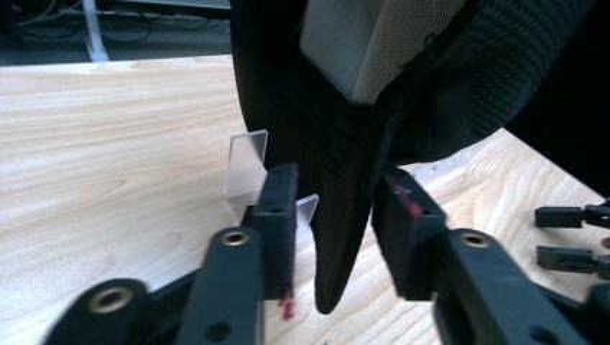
Calculate the distance from the fabric at <346, 216> to the spot at <361, 327>. Use meters.

Measured in 3D, the distance from the fabric at <346, 216> to the spot at <361, 327> is 0.144 m.

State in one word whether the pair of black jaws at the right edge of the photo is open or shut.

open

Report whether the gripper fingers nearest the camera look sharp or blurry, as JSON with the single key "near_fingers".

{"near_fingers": "blurry"}

Depth estimate for the fabric at <346, 216>, please. Use meters.

The camera depth at the fabric at <346, 216> is 0.107 m.

I need to know: is the spot at <133, 69> over 0.2 m from the camera? Return a boolean.

True

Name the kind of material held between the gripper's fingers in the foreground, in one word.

fabric

